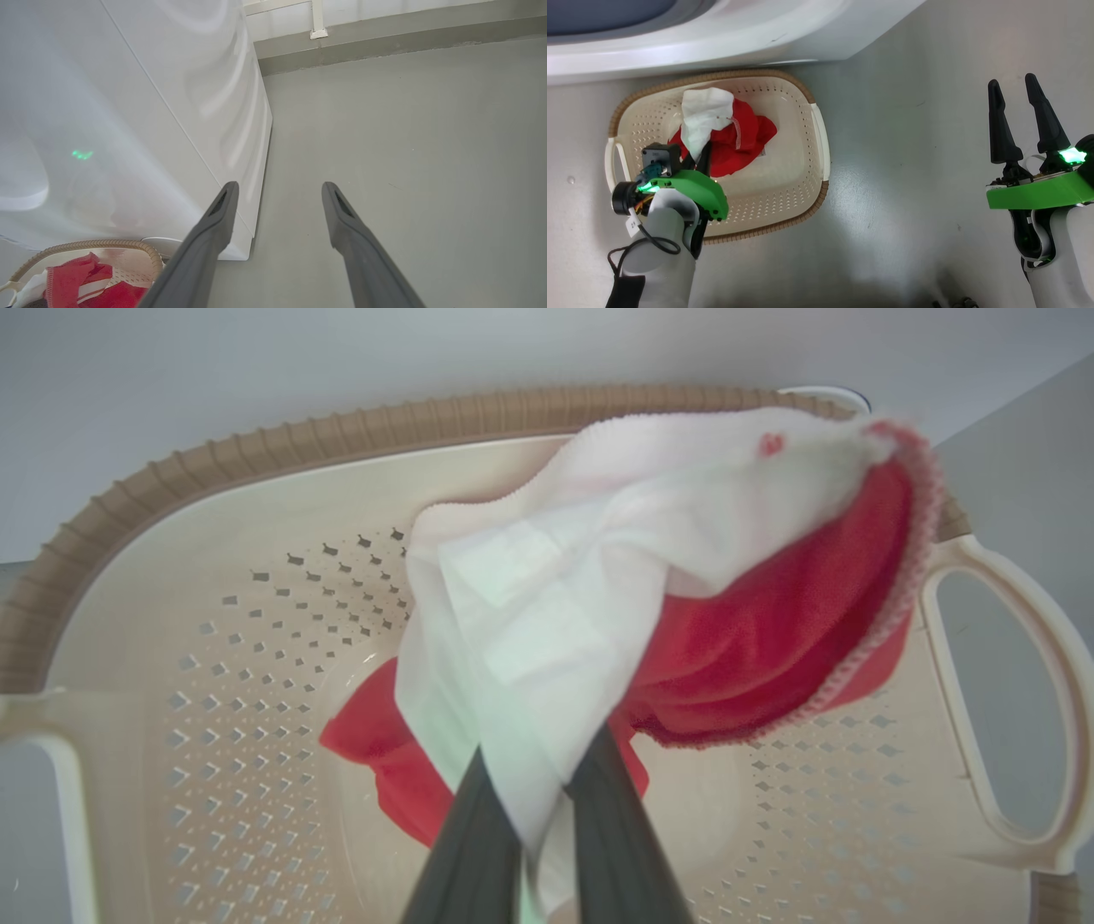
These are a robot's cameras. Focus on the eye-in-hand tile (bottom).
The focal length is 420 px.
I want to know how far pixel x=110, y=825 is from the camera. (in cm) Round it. 13
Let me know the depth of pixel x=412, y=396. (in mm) 124
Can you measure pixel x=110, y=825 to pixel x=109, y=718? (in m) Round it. 0.04
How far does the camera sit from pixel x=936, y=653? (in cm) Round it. 13
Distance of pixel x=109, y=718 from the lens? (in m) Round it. 0.14
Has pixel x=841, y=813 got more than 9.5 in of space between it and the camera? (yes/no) No
